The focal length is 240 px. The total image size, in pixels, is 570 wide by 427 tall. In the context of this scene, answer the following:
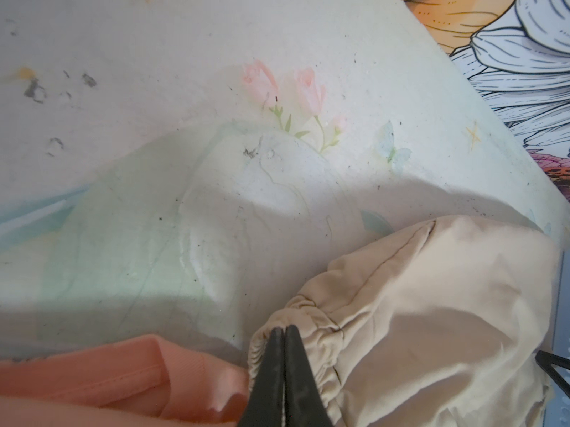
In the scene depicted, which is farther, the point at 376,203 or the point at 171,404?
the point at 376,203

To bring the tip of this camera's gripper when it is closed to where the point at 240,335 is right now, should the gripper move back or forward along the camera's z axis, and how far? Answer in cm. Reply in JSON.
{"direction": "forward", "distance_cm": 5.1}

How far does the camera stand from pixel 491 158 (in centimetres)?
30.1

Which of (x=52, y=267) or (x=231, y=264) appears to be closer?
(x=52, y=267)

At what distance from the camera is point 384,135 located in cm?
20.5

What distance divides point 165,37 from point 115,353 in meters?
0.147

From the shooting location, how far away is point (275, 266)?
0.156 meters

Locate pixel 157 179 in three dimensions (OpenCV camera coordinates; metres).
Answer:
(-0.065, -0.016, 0.123)

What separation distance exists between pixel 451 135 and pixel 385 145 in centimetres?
10.7

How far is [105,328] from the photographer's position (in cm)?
11.4

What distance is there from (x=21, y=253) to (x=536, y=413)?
0.580 m

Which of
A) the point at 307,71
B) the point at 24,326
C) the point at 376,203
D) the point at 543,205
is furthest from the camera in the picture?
the point at 543,205

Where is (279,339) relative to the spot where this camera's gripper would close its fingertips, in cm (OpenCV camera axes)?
(-0.1, -0.7, -1.0)

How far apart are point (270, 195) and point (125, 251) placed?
82 mm

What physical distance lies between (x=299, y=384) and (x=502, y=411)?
0.394 metres

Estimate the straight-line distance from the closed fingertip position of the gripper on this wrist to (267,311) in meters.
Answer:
0.060

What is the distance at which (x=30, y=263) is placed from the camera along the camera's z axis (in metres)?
0.101

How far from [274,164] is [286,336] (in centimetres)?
9.8

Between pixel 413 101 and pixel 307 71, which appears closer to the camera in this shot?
pixel 307 71

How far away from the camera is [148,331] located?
4.83 inches

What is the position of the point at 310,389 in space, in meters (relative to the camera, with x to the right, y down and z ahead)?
(0.007, 0.044, 0.066)

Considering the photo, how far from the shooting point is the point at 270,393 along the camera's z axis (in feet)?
0.213

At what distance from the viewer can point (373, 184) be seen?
0.199m

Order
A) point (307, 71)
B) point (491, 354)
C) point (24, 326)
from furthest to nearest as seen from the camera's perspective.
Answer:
point (491, 354), point (307, 71), point (24, 326)

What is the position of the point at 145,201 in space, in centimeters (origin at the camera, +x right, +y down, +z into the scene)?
(-7.0, -0.6, 12.0)

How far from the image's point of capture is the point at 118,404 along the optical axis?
112 millimetres

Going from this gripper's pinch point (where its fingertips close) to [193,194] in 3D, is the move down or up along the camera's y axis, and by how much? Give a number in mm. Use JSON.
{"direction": "up", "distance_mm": 58}
